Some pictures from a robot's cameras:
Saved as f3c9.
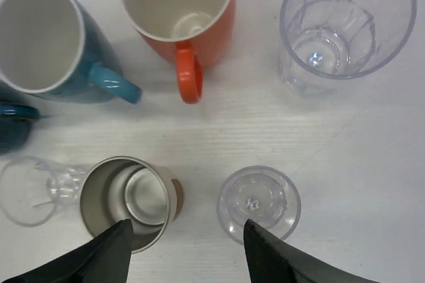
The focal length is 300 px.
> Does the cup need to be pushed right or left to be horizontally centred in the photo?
right
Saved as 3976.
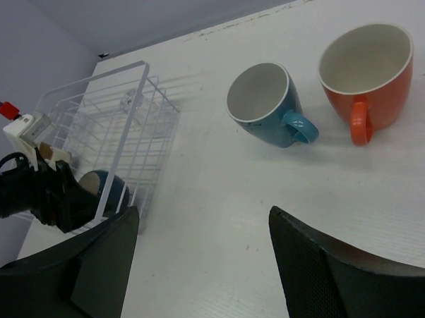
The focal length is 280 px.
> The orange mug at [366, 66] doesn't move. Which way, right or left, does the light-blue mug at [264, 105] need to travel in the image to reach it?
right
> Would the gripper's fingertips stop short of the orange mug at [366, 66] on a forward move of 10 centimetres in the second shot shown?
Yes
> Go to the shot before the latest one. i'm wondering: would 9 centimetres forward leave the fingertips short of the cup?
Yes
